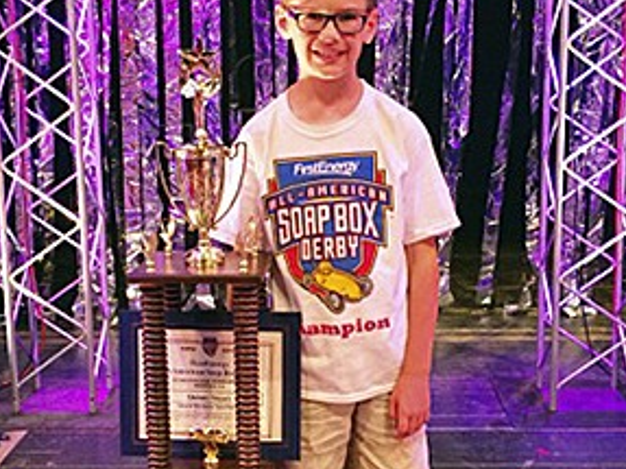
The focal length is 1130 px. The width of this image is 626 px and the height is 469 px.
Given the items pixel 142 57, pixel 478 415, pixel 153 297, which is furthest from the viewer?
pixel 142 57

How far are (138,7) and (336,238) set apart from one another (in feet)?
10.9

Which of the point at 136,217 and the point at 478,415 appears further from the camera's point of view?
the point at 136,217

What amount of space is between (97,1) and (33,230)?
111cm

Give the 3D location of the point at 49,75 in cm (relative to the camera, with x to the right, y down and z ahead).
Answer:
(-122, -73, 531)

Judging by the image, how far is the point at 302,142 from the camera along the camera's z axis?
2135mm

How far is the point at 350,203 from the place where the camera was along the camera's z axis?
2.14 m

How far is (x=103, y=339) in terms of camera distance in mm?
4472

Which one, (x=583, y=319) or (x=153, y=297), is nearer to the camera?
(x=153, y=297)

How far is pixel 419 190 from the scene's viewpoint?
2195 mm

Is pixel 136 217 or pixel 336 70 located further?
pixel 136 217

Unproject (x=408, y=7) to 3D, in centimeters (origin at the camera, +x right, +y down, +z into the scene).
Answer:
(44, -104, 528)

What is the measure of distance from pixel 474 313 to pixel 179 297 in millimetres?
3573

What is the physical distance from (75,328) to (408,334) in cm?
341

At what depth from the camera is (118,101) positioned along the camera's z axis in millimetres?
5303

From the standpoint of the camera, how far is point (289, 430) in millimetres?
2077

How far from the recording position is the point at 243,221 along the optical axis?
2143 mm

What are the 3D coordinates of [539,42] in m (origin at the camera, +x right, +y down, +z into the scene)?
(1.00, -0.85, 5.07)

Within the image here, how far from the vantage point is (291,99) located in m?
2.17

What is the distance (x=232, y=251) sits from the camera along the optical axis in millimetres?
2127

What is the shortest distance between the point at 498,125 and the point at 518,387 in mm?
1543

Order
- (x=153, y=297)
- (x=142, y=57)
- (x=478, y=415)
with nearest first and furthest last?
(x=153, y=297), (x=478, y=415), (x=142, y=57)

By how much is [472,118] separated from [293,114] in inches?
138
